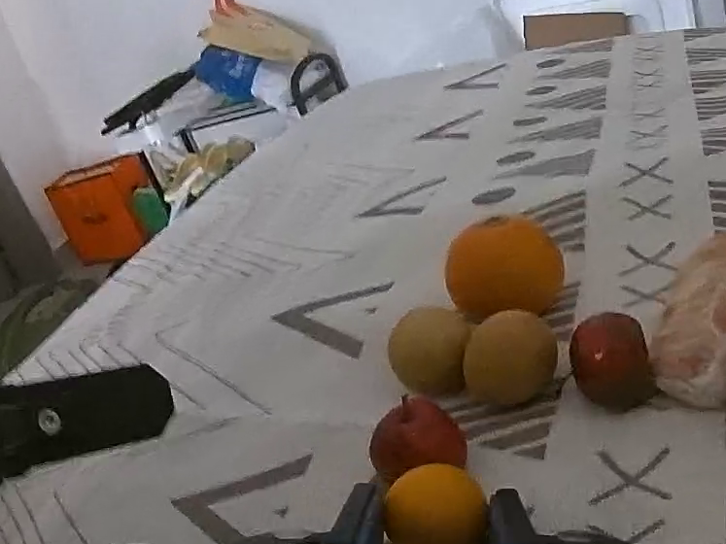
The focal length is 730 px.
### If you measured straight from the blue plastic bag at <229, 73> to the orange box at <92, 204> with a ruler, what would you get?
35.2 inches

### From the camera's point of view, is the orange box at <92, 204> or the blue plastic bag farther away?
the orange box

